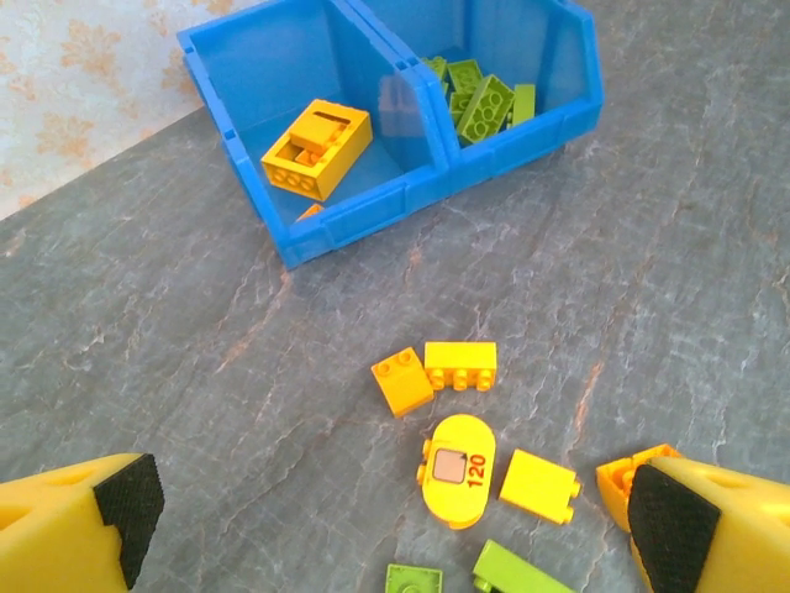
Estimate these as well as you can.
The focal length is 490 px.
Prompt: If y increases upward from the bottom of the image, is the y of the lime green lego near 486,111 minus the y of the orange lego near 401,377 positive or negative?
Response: positive

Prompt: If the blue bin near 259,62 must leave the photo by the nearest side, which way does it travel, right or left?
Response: left

